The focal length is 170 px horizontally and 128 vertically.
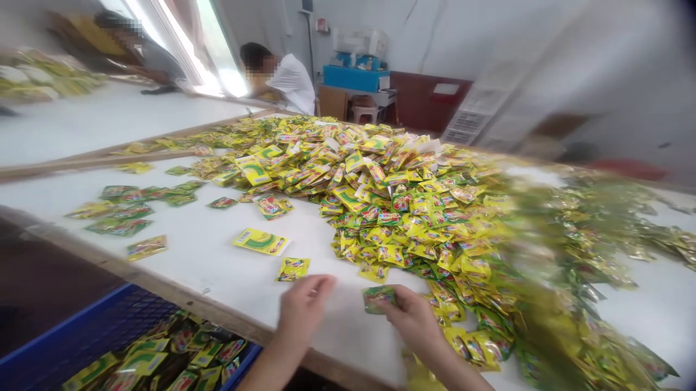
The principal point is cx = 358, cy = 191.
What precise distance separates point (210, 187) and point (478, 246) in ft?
2.598

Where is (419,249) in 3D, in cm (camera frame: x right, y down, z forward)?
(13.3, 17.0, 37.7)

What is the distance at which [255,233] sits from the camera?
0.420m

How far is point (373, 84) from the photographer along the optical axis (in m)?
2.364

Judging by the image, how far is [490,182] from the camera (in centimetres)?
50.2

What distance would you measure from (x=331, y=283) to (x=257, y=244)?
221 millimetres

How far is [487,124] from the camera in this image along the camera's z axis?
2.272 metres

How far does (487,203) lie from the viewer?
44.1 cm

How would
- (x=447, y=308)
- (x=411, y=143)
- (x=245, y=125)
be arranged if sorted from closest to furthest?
(x=447, y=308), (x=411, y=143), (x=245, y=125)

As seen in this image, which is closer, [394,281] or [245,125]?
[394,281]

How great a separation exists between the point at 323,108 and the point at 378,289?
3.244m

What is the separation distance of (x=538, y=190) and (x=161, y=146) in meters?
1.524

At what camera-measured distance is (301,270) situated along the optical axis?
1.230 feet

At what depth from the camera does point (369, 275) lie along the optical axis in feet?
1.267

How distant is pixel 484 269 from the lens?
1.166 ft

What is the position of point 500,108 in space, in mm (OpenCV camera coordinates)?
(1650, -1300, 2012)

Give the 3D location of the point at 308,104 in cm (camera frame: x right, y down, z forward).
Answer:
(-48.3, -110.5, 161.9)

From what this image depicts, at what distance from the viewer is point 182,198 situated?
51.3 centimetres

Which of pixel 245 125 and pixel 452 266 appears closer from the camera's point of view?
pixel 452 266

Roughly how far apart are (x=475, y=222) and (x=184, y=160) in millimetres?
1023

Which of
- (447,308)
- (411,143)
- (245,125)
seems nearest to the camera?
(447,308)

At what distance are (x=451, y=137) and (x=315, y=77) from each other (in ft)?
8.908
